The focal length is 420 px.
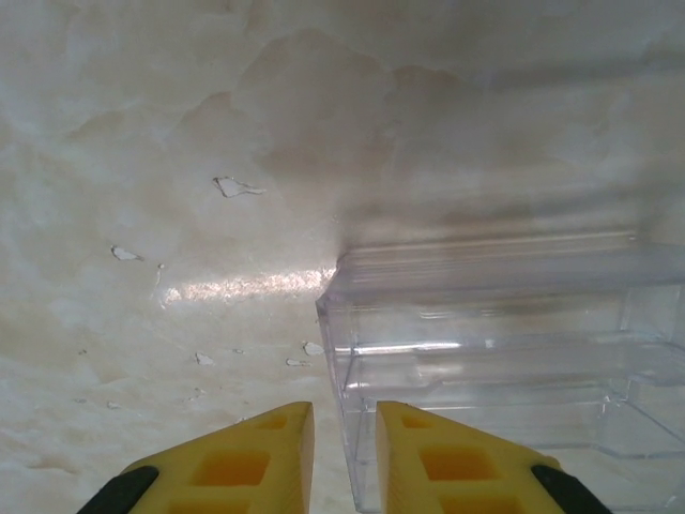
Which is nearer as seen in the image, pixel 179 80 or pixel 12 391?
pixel 179 80

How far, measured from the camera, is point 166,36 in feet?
0.413

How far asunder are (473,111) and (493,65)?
14 millimetres

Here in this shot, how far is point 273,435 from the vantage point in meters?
0.074

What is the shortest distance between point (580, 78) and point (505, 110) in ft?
0.074

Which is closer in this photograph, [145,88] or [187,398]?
[145,88]

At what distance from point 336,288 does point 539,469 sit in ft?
0.345

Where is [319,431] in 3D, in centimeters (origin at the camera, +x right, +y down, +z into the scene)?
(-1.1, 7.8, 19.3)

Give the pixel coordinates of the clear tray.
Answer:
(514, 322)

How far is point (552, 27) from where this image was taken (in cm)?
11.9

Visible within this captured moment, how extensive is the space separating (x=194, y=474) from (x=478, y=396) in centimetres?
14.3

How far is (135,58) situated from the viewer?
0.423 ft

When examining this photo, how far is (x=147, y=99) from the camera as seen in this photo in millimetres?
134

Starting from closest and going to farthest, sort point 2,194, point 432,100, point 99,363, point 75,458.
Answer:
point 432,100, point 2,194, point 99,363, point 75,458

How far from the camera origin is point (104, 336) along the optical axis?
0.581 ft

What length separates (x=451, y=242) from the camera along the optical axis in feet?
0.490

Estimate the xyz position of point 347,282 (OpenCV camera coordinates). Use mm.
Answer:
(2, 8, 159)

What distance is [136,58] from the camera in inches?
5.07
